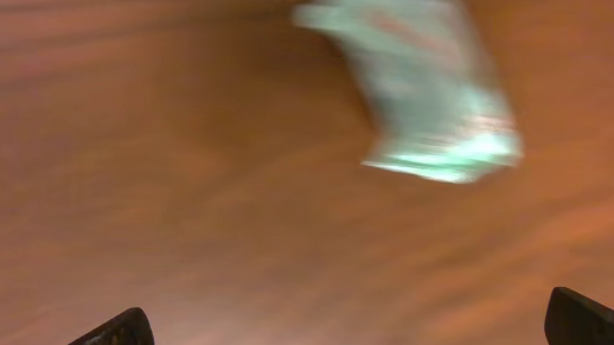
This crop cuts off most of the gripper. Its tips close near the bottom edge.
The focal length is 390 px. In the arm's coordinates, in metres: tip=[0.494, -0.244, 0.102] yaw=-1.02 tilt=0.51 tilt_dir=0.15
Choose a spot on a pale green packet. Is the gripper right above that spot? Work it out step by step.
Pale green packet: at (451, 139)
Where the gripper would land: (294, 267)
Offset right in the picture ~ 0.071 m
Offset up in the picture ~ 0.063 m
Picture right, in the arm's axes = (cos(yaw), sin(yaw)) = (cos(-1.02), sin(-1.02)) = (0.523, -0.852)
Picture up, in the arm's axes = (-sin(yaw), cos(yaw)) = (0.852, 0.523)
Move = offset right * picture right + offset up * picture up = 0.071 * (0.523, -0.852) + 0.063 * (0.852, 0.523) = (0.091, -0.028) m
Target = tip + move = (0.494, -0.244) + (0.091, -0.028) = (0.585, -0.272) m
Distance to move = sqrt(0.091**2 + (-0.028)**2) = 0.095 m
Lined up (within 0.02 m)? 0.095 >= 0.02, so no
